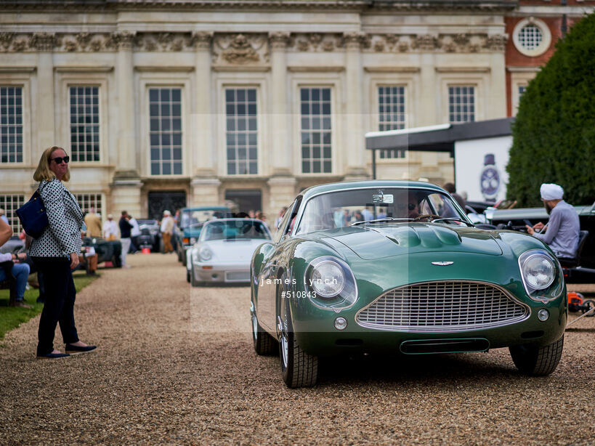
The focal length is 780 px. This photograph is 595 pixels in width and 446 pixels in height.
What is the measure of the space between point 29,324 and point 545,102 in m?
11.2

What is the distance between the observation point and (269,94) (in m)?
40.2

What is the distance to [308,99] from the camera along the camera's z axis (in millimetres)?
40874

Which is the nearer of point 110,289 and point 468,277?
point 468,277

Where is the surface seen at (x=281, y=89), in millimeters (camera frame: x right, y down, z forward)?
(-813, -6785, 39846)

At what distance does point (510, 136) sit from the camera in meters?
22.1

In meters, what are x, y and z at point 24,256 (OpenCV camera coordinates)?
(-3.94, 0.48, 11.29)

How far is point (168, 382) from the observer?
223 inches

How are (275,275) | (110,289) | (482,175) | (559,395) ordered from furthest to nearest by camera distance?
(482,175) → (110,289) → (275,275) → (559,395)

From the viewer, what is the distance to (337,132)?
40933mm

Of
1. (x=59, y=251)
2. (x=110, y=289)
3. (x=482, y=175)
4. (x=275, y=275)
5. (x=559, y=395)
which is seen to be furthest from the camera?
(x=482, y=175)

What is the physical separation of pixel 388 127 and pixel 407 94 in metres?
2.00

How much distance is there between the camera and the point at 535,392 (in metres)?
4.88

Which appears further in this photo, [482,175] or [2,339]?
[482,175]

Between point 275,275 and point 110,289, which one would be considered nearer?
point 275,275

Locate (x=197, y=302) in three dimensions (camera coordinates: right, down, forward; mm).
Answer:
(-1519, 1205, 11863)

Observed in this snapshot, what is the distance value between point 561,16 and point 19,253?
37.5 metres

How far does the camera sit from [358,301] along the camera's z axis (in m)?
4.85

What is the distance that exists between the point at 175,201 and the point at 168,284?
25.0 m

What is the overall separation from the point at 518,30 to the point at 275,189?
51.6 ft

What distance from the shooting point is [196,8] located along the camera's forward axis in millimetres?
39356

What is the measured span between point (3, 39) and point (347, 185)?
37.3 meters

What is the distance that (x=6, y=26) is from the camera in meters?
39.0
